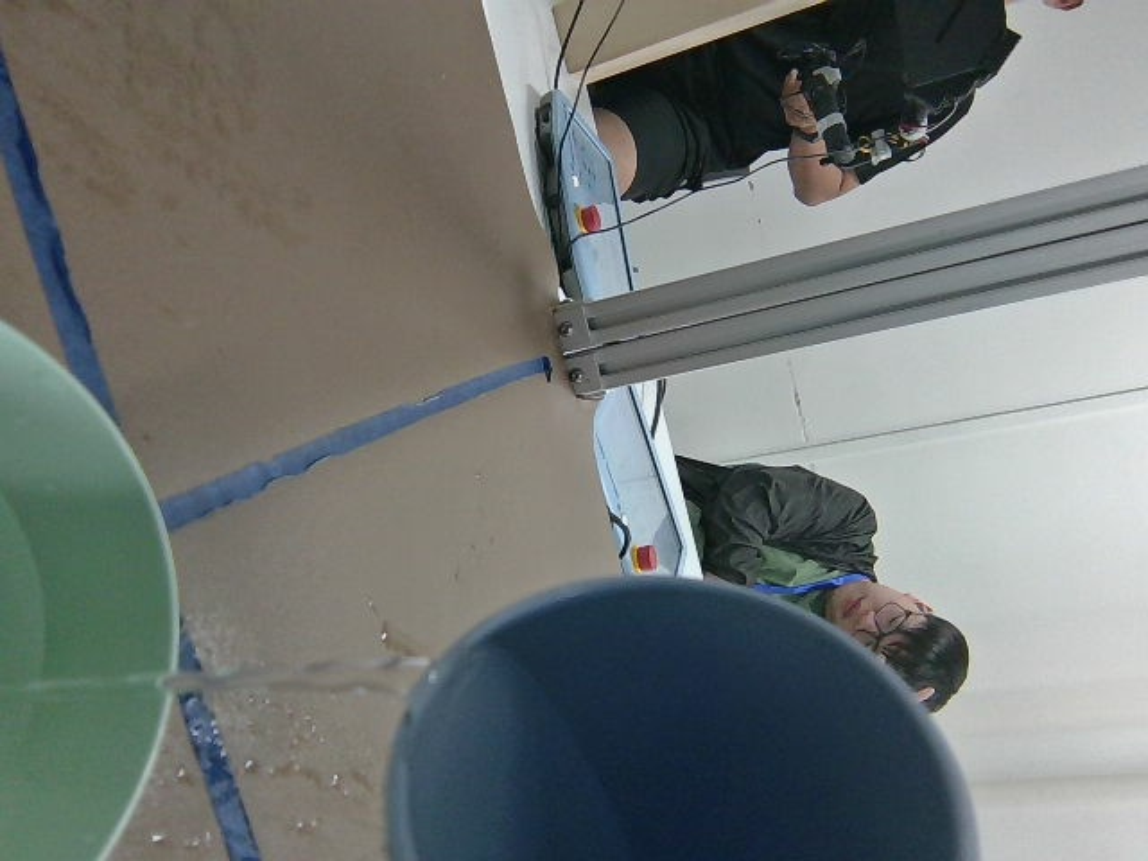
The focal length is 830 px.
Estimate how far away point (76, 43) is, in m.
0.243
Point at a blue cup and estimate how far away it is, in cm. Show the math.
Location: (623, 718)
Edge pixels: (404, 719), (930, 719)
Apparent span = 930 - 404 = 526 px
Actual span ~ 9.8 cm
Distance = focal length * actual span / apparent span = 830 * 9.8 / 526 = 15.5 cm
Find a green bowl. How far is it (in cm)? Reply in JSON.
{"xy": [90, 623], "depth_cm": 18.1}
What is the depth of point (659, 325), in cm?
54.8
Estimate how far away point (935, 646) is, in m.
1.461
